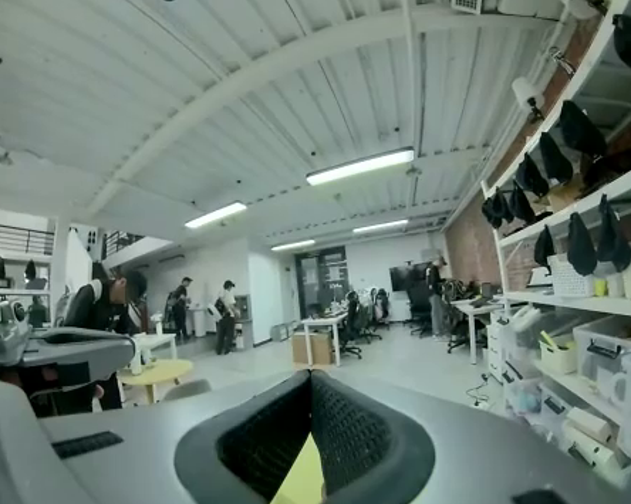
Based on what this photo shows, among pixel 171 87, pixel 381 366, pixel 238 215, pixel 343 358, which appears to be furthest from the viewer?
pixel 238 215

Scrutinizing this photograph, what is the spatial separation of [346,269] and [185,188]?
12.987 ft

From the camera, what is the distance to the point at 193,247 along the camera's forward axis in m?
5.435

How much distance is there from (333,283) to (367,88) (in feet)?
14.244

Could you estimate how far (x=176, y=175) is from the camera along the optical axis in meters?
2.522

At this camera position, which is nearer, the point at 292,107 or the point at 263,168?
the point at 292,107

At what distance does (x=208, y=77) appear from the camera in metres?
1.356

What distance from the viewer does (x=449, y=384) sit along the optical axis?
1.942 metres

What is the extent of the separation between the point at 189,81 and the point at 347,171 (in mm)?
1735

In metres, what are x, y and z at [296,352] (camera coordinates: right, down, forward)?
(-0.333, 1.753, 3.489)

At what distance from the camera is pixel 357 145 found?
2471mm

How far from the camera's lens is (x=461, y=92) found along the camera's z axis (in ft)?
5.310

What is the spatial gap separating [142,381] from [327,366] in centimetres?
268.5

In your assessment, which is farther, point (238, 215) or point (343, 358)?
point (238, 215)

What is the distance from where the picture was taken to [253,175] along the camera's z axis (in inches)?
113.02

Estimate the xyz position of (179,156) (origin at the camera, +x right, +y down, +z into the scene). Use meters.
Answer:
(-1.583, -1.142, 2.192)

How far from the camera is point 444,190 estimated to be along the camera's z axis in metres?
3.837

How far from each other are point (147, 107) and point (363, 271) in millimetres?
5099

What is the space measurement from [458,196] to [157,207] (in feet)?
19.037

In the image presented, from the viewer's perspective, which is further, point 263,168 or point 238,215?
point 238,215

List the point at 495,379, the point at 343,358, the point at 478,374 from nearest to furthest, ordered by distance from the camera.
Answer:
the point at 495,379 → the point at 478,374 → the point at 343,358

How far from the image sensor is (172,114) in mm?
1605

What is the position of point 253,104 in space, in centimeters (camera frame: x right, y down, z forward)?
(-55.3, -135.1, 172.5)
